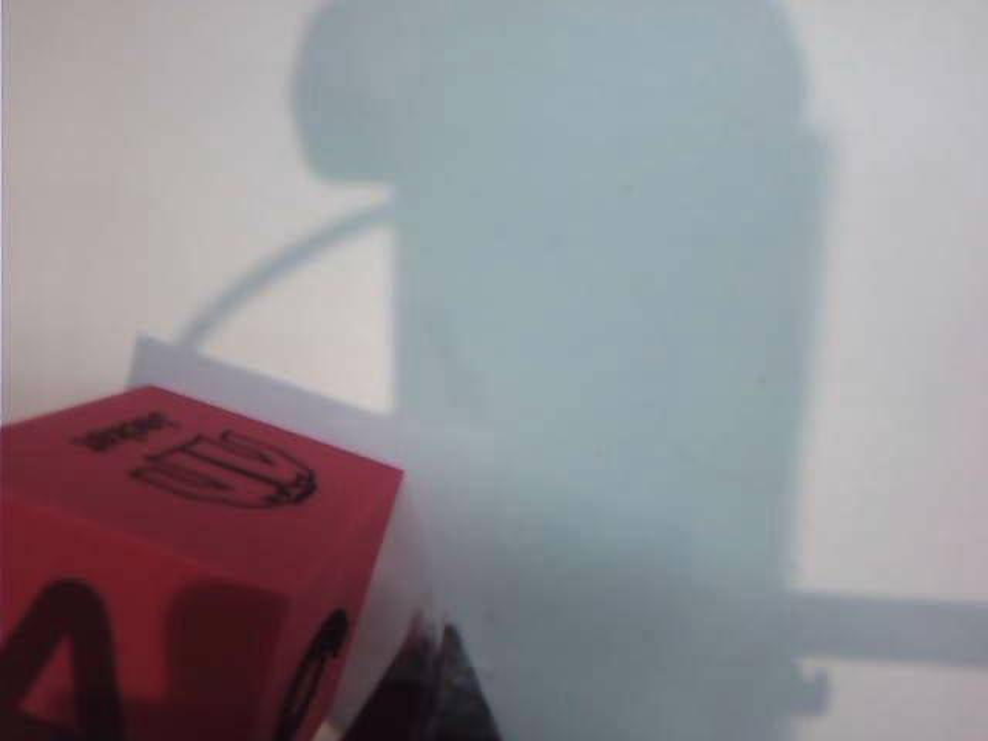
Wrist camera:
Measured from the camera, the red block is 0.085 m away.
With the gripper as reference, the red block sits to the left.
